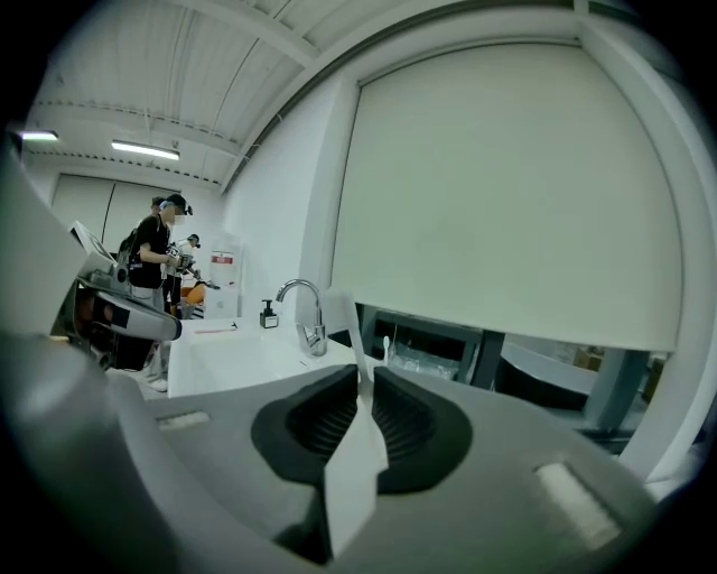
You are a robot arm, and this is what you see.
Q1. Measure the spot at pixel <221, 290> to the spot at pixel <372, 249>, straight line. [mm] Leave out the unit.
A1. 1353

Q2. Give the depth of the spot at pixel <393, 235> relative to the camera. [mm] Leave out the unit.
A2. 689

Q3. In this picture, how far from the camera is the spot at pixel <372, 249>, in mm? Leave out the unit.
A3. 751

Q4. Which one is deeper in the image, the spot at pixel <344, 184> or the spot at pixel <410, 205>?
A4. spot at pixel <344, 184>

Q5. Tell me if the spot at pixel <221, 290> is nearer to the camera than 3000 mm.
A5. yes

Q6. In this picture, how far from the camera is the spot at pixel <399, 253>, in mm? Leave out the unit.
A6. 671

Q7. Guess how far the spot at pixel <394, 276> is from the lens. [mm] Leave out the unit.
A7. 677

